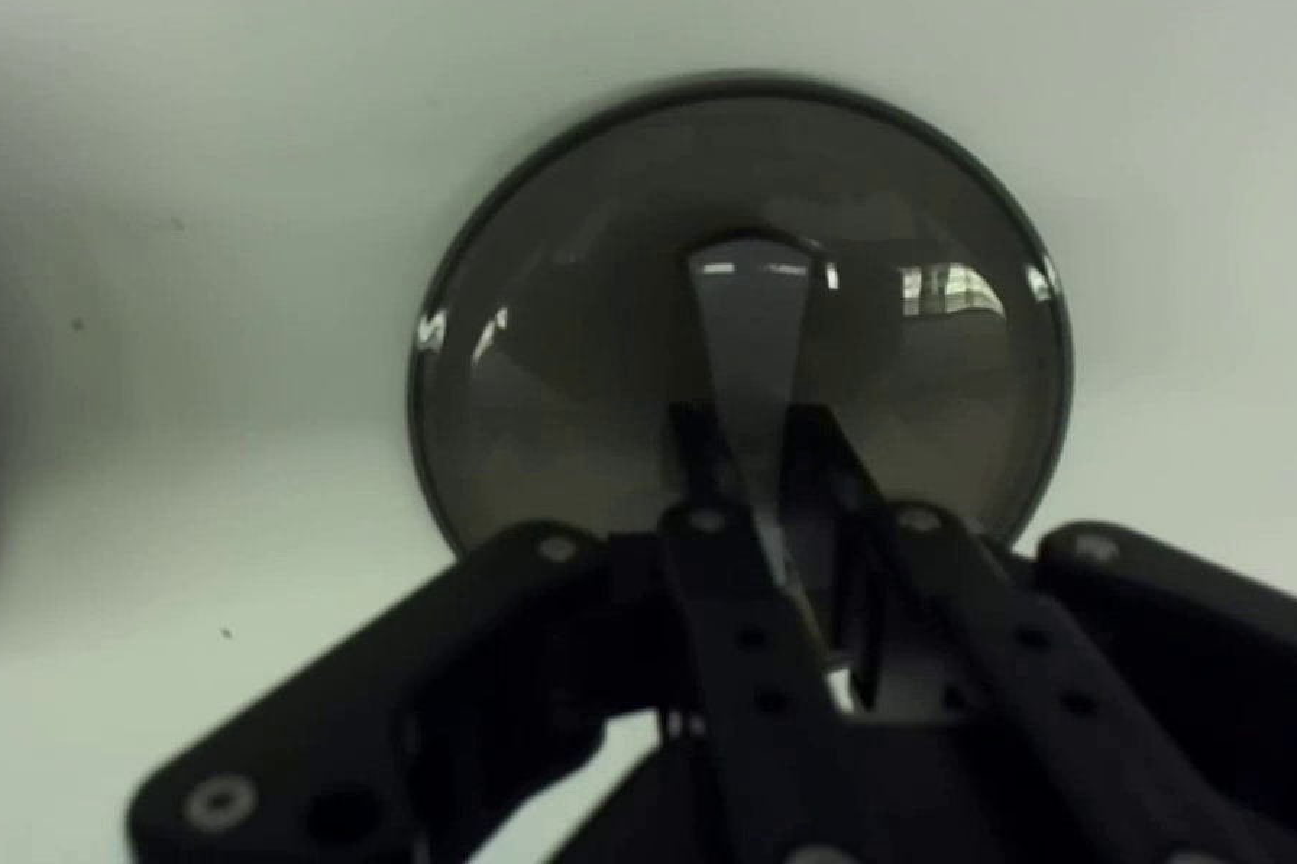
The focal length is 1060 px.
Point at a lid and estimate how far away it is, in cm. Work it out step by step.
Location: (558, 345)
Edge pixels: (420, 315), (1063, 307)
Size in the image = √((1063 - 420)² + (315 - 307)²) = 643 px
True size ≈ 10.8 cm
Distance from the camera = focal length · true size / size in the image = 1060 · 10.8 / 643 = 17.8 cm
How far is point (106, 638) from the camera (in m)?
0.208
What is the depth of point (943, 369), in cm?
18.0
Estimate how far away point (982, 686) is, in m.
0.093
